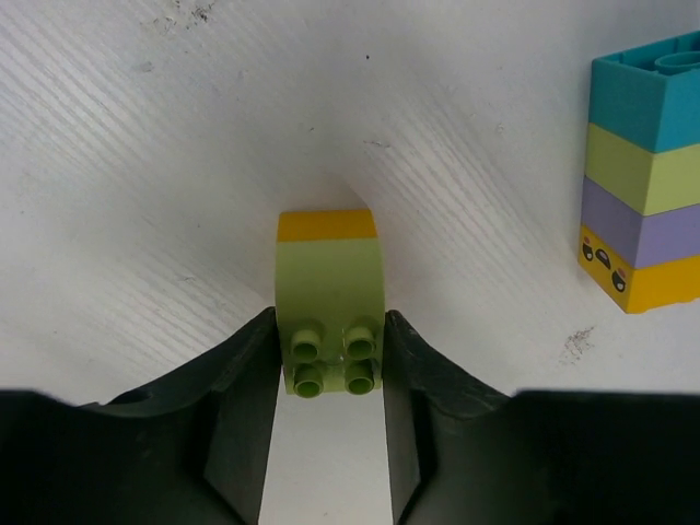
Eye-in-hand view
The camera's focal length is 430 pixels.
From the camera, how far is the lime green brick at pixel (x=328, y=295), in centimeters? 12.4 cm.
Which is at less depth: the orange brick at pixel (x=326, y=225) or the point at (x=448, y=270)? The orange brick at pixel (x=326, y=225).
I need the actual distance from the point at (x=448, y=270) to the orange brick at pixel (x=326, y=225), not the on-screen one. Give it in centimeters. 5.5 cm.
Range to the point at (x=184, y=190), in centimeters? 13.6 cm.
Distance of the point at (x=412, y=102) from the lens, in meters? 0.127 m.
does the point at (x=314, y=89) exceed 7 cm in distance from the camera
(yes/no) Yes.
